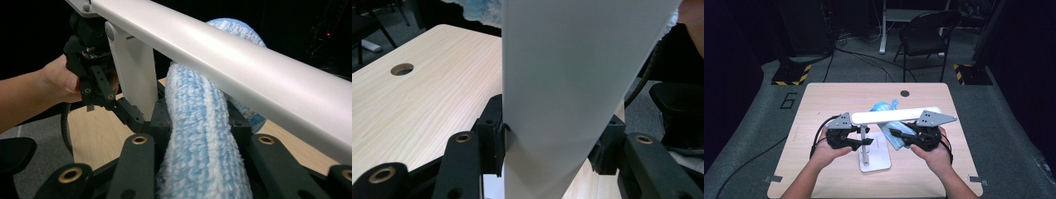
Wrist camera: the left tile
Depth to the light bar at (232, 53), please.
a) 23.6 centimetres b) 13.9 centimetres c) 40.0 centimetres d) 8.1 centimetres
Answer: d
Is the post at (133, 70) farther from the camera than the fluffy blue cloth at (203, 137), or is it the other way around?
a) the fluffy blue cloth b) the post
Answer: b
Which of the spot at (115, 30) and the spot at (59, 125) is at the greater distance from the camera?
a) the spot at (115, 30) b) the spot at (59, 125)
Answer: b
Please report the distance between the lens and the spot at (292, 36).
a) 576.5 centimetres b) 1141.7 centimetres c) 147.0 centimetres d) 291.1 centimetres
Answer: c
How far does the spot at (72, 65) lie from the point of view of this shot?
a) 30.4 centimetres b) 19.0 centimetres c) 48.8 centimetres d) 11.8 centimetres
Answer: b
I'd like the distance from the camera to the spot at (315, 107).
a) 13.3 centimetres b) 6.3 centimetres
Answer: b
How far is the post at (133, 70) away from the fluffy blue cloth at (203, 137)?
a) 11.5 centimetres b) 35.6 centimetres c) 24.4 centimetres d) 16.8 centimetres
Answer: a
